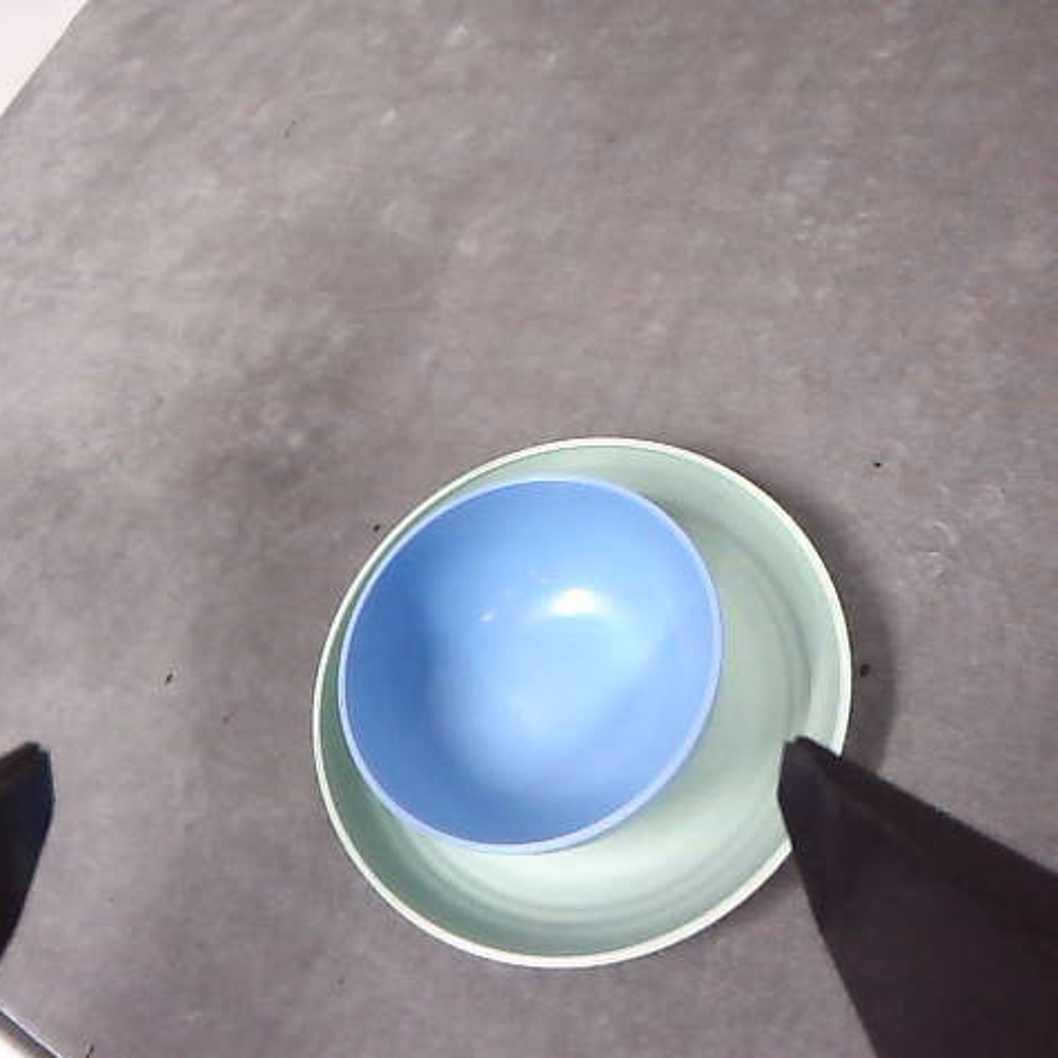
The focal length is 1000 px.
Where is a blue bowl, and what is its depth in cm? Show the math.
Position in the image: (529, 658)
Edge pixels: (530, 479), (530, 851)
Span in the image = 851 − 479 = 372 px
Actual span ≈ 13.2 cm
Distance from the camera = focal length × actual span / span in the image = 1000 × 13.2 / 372 = 35.5 cm
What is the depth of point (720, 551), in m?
0.387
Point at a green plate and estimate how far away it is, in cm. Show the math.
Position in the image: (618, 896)
Edge pixels: (456, 944), (699, 458)
Span in the image = √((699 − 456)² + (944 − 458)²) = 543 px
Actual span ≈ 19.5 cm
Distance from the camera = focal length × actual span / span in the image = 1000 × 19.5 / 543 = 35.9 cm
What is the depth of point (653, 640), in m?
0.373
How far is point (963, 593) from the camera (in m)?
0.342
